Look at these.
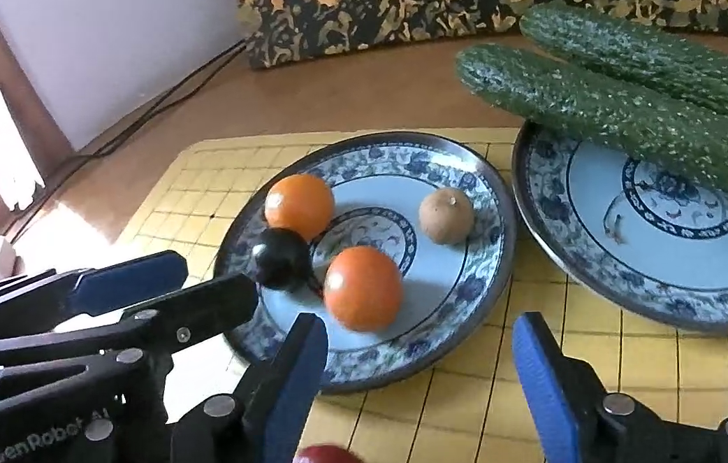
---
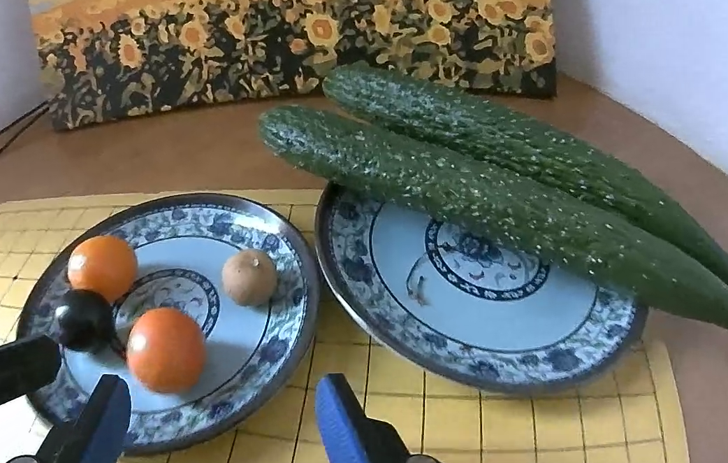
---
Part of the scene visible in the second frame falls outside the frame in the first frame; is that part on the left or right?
Right.
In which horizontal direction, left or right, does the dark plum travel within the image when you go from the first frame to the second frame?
Left.
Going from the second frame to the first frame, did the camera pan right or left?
Left.
